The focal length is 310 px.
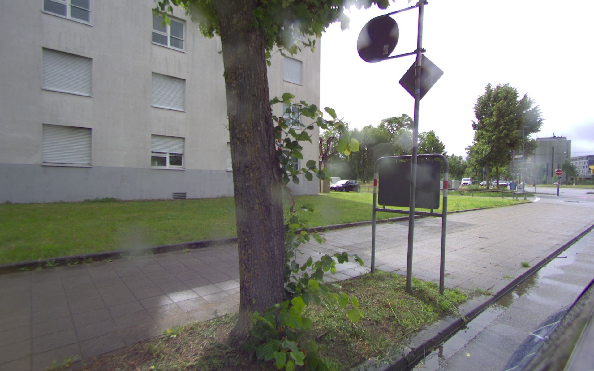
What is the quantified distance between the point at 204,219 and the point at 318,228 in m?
3.03

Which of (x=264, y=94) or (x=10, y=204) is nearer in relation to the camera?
(x=264, y=94)

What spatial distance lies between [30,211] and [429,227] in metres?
11.6

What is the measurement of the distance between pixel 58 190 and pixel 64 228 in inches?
263

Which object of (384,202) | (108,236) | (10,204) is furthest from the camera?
(10,204)

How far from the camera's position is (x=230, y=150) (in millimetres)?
16269

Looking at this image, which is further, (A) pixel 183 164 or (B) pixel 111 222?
(A) pixel 183 164

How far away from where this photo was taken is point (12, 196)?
10767 mm

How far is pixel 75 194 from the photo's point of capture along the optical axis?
11.9 metres

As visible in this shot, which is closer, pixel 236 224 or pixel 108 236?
pixel 108 236

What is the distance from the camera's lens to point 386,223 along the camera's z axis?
9308 mm

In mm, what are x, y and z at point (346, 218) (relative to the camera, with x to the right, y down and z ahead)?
(1532, 1027, 8900)

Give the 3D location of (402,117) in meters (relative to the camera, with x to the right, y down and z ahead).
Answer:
(21.59, -12.36, 60.56)

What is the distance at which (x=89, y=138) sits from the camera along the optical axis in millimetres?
12292

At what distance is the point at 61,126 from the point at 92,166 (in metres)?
1.76

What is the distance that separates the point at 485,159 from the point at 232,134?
96.6ft

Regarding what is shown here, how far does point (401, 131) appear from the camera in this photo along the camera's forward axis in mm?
52871

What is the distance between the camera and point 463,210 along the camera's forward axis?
44.4 feet

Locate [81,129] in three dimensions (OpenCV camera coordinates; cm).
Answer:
(-834, -198, 1212)

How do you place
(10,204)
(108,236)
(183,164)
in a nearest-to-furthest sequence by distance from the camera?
(108,236) < (10,204) < (183,164)

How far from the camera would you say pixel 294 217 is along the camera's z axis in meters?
9.06

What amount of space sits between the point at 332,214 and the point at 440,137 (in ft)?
199

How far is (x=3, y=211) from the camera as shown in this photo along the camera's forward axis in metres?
8.32
